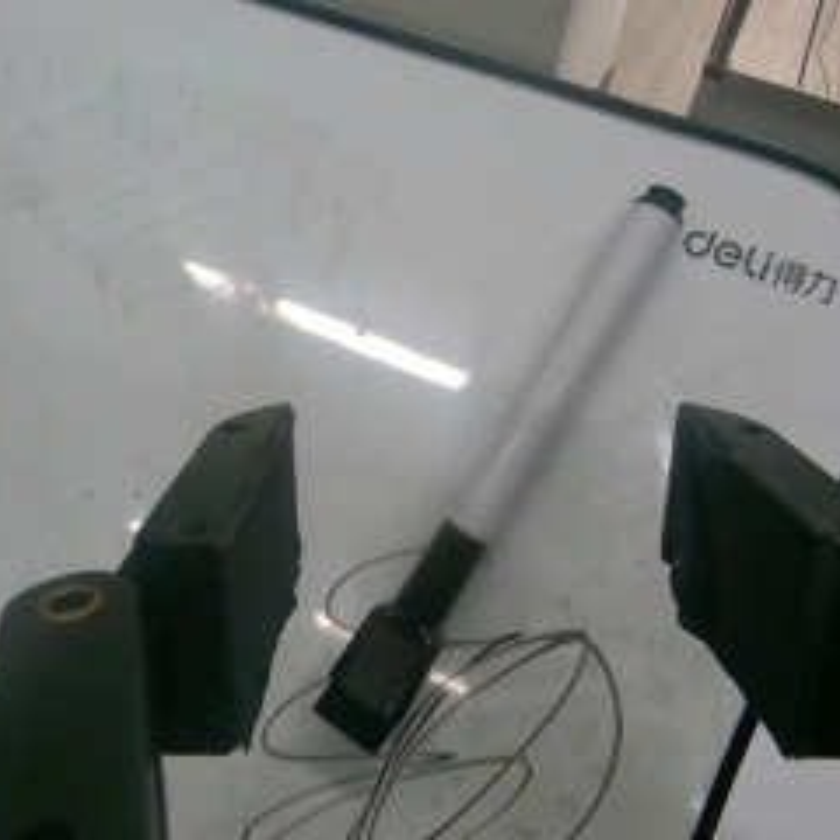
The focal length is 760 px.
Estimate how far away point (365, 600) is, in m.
0.16
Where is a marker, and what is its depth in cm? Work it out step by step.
Location: (376, 673)
Edges: (343, 734), (668, 191)
Apparent span = sqrt((668 - 343)^2 + (734 - 191)^2) = 633 px
Physical span ≈ 12.5 cm
Depth = focal length * physical span / apparent span = 760 * 12.5 / 633 = 15.0 cm
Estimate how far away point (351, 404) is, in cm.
16.1
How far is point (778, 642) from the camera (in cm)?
7.7
